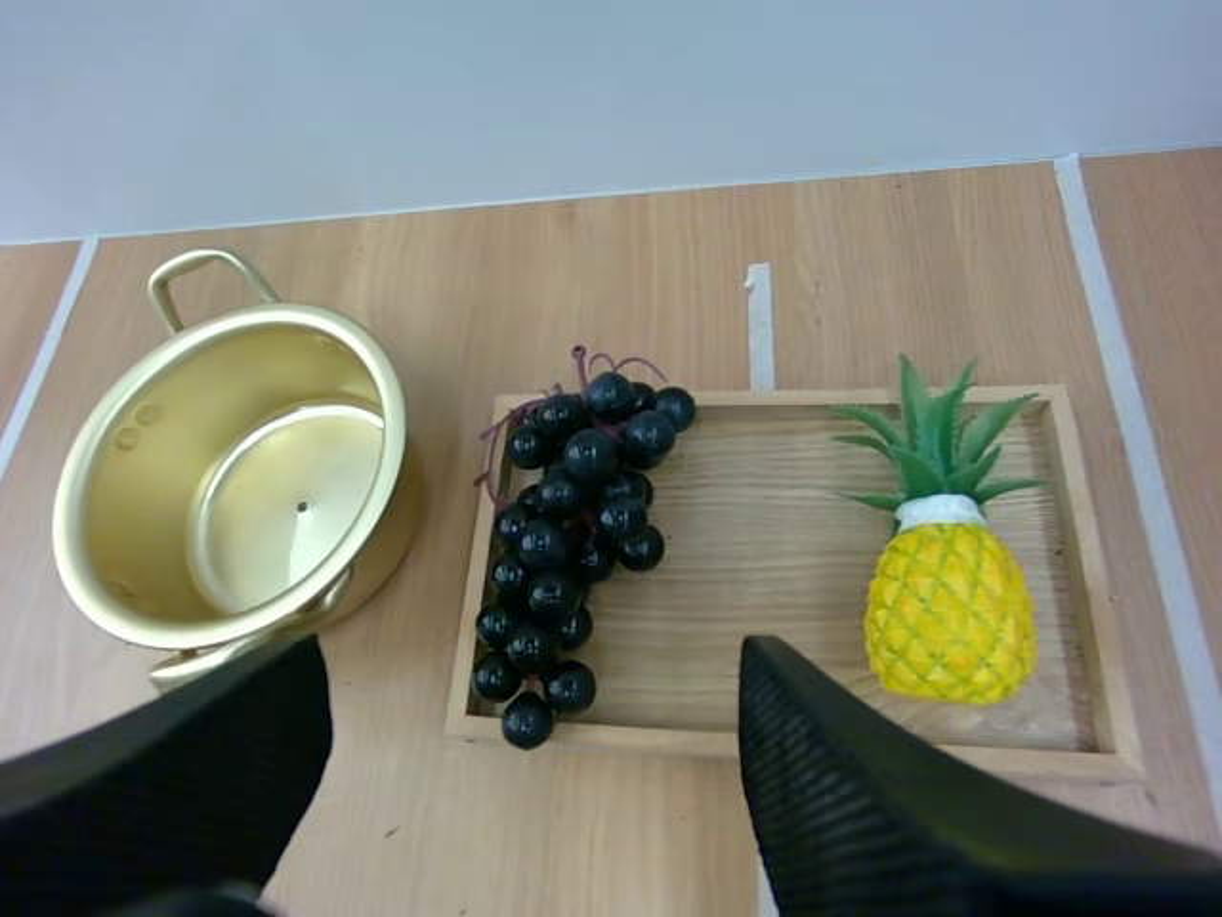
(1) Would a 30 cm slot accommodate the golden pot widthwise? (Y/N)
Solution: Y
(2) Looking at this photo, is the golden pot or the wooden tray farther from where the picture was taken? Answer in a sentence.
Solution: The golden pot is the farther one.
